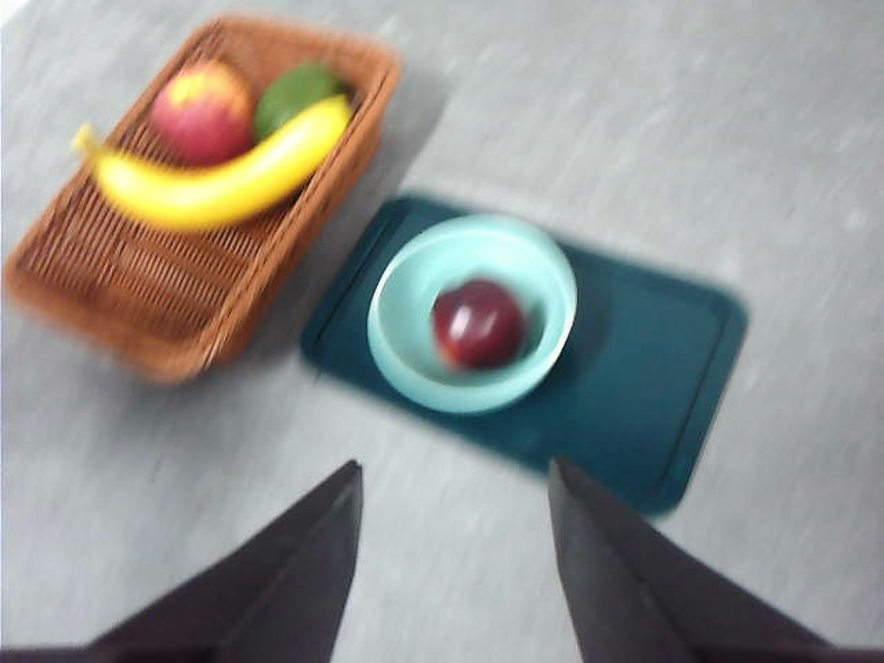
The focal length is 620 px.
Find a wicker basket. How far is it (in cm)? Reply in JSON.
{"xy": [123, 283], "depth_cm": 47.6}
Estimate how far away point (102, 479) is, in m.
0.420
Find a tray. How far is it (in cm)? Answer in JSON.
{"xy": [649, 399], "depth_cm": 38.0}
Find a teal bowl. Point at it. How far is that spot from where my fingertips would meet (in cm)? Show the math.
Where the fingertips would meet: at (457, 479), depth ≈ 12.3 cm
Teal bowl: at (402, 321), depth ≈ 39.0 cm
Forward = object depth − fingertip depth = 39.0 − 12.3 = 26.7 cm
Right of the fingertips ≈ -3.3 cm
Down from the fingertips ≈ -3.5 cm
Total distance = √(forward² + right² + down²) = √(26.7² + (-3.3)² + (-3.5)²) = 27.1 cm
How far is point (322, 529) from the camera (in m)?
0.094
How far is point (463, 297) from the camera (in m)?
0.363
